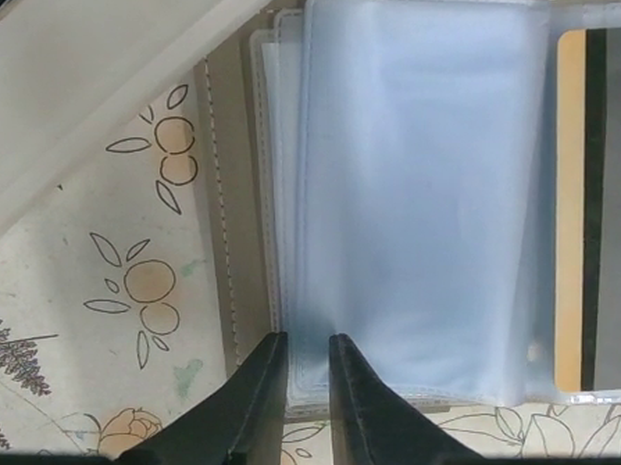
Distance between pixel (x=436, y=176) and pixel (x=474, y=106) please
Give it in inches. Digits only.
0.7
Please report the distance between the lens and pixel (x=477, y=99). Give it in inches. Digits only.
5.5
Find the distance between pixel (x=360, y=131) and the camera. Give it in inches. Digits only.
5.6
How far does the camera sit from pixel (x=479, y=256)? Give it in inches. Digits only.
5.7
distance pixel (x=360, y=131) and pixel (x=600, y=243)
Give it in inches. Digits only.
2.5
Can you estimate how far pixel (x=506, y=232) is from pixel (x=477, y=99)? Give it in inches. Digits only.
1.3
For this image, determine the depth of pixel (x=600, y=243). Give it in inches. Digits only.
5.5
